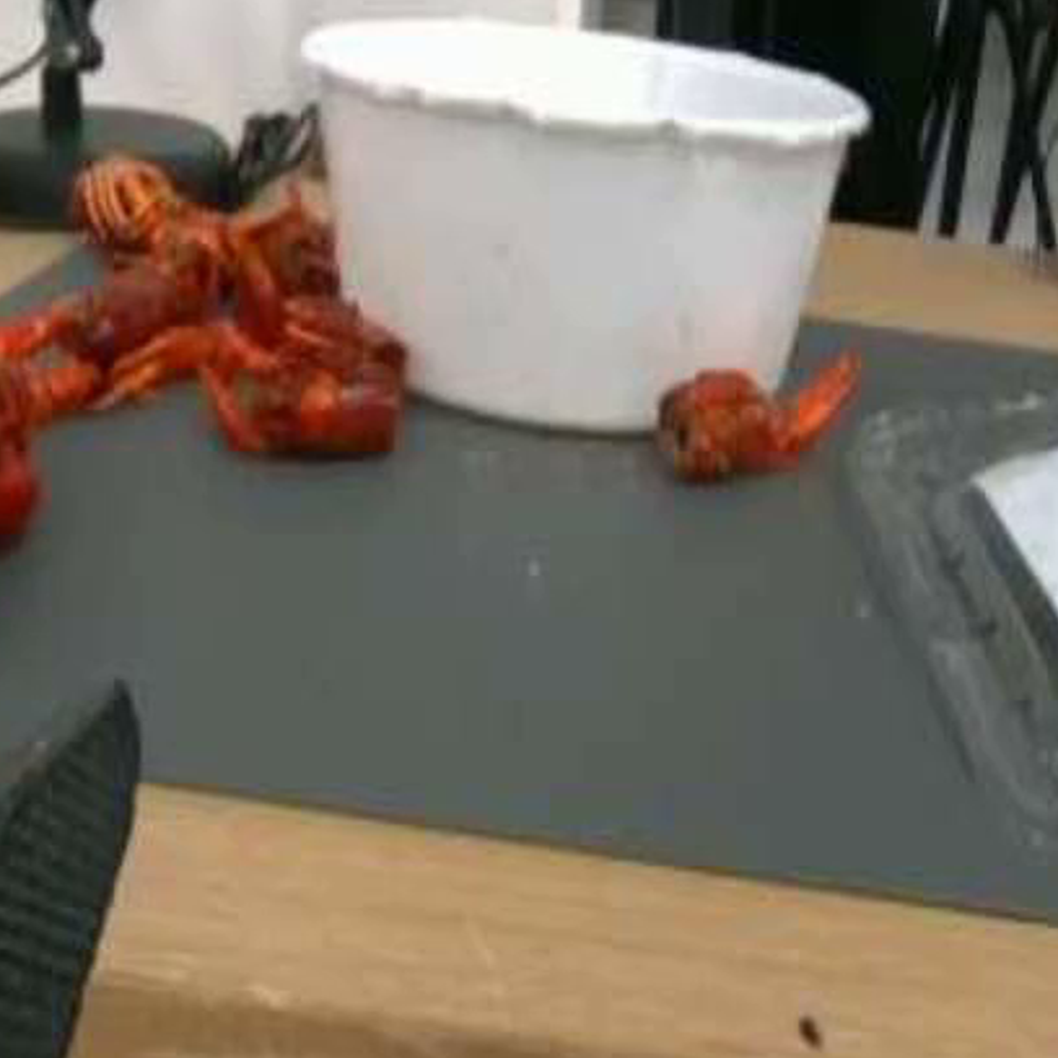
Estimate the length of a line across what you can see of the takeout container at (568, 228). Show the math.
Real size ≈ 17.9 cm
Edge pixels: (334, 192), (813, 266)
Size in pixels = √((813 − 334)² + (266 − 192)²) = 485 px
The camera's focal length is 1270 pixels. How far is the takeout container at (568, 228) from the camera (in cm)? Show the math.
Depth = focal length × real size ÷ size in pixels = 1270 × 17.9 ÷ 485 = 46.9 cm
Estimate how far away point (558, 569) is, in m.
0.378
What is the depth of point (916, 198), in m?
2.473
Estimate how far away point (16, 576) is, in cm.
34.4
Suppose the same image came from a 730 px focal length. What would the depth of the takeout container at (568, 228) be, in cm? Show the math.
Depth = focal length × real size ÷ size in pixels = 730 × 17.9 ÷ 485 = 26.9 cm
